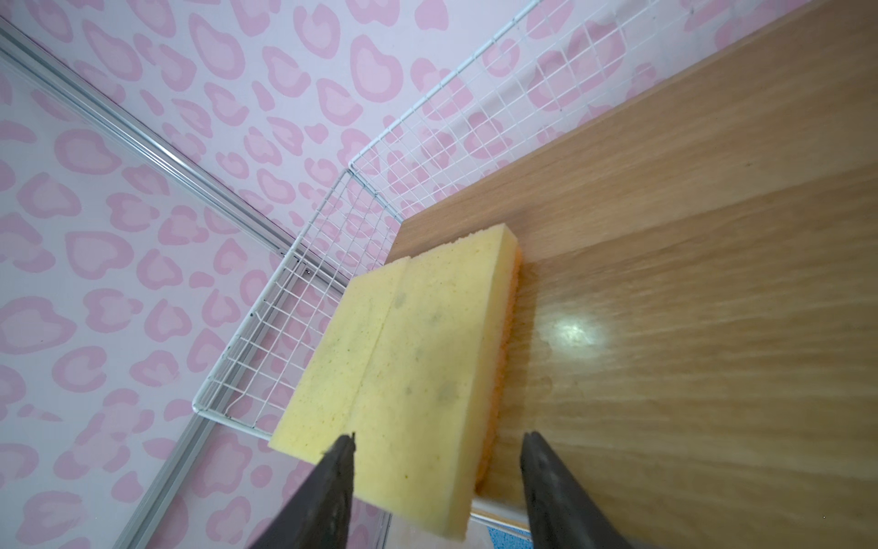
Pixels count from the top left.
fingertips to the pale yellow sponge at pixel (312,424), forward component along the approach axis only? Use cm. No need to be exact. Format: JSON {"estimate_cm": 5}
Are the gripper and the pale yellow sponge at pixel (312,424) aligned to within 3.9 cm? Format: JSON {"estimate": false}
